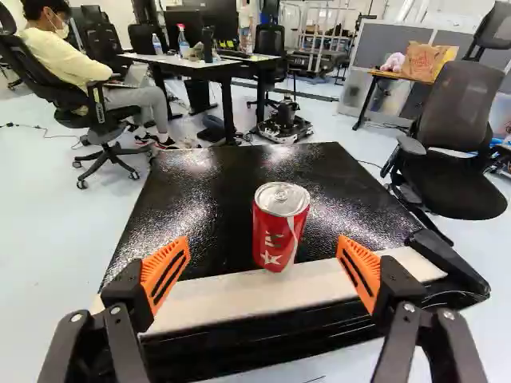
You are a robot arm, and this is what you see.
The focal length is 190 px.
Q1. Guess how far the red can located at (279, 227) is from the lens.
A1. The camera is separated from the red can located at (279, 227) by 18.0 centimeters.

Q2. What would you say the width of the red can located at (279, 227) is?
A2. The breadth of the red can located at (279, 227) is about 5.2 centimeters.

